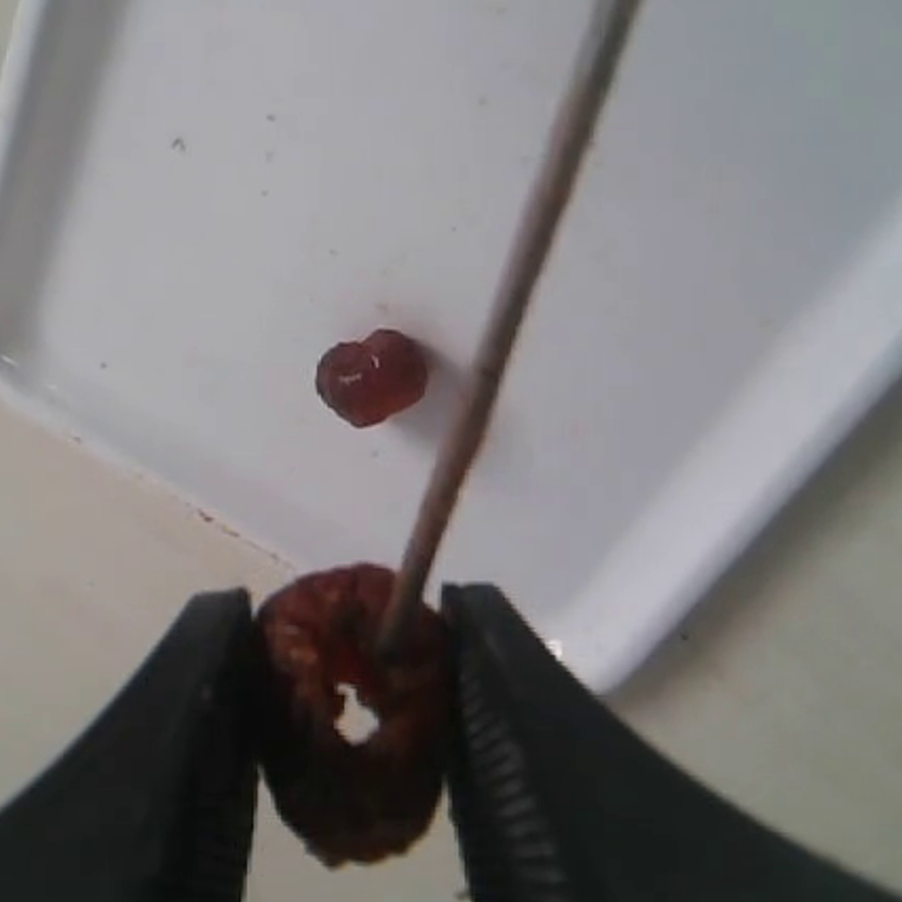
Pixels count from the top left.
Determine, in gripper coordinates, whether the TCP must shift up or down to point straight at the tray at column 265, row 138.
up
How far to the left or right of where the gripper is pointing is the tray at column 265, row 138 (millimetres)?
16 millimetres to the left
